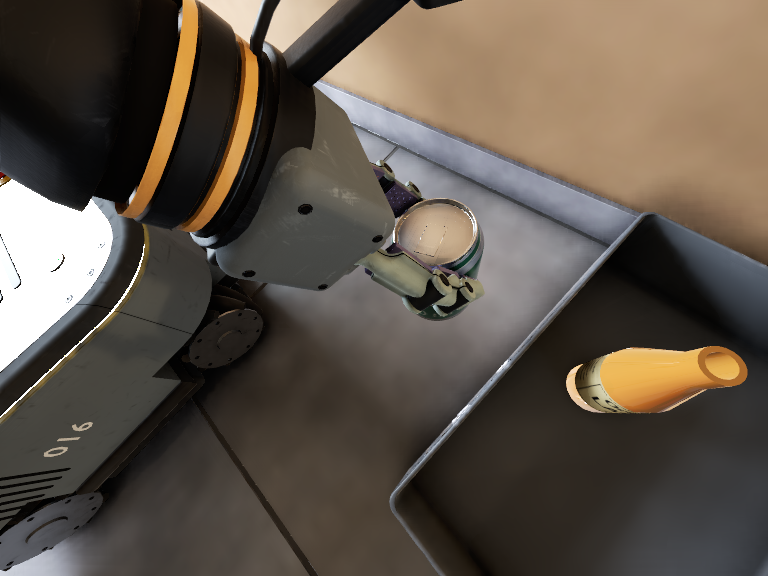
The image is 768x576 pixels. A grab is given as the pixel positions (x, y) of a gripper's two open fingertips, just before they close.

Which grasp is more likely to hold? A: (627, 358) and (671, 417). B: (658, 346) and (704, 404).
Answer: B

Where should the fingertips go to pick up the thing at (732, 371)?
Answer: [[655, 340], [696, 411]]

